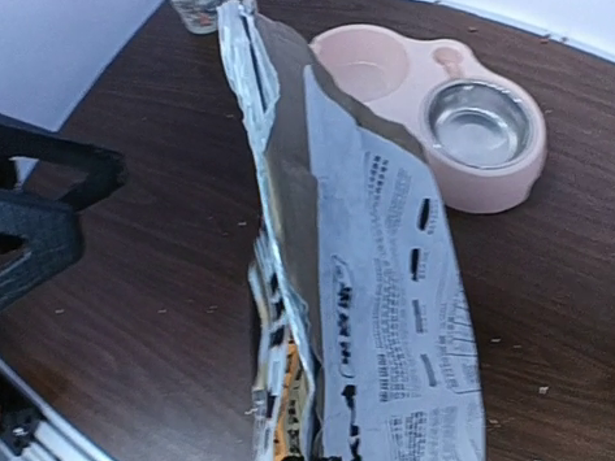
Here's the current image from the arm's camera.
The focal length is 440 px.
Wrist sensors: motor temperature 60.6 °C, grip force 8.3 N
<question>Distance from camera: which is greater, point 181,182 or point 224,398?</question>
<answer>point 181,182</answer>
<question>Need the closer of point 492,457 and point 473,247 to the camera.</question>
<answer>point 492,457</answer>
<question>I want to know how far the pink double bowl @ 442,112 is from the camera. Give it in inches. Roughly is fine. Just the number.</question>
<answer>18</answer>
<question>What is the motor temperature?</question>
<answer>The motor temperature is 60.6 °C.</answer>
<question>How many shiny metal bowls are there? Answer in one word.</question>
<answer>One</answer>
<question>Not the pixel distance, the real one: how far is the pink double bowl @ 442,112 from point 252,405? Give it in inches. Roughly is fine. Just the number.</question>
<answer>14</answer>
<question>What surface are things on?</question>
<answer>They are on a dark brown, wood-look surface.</answer>
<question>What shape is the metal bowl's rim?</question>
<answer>Round, like a circle.</answer>
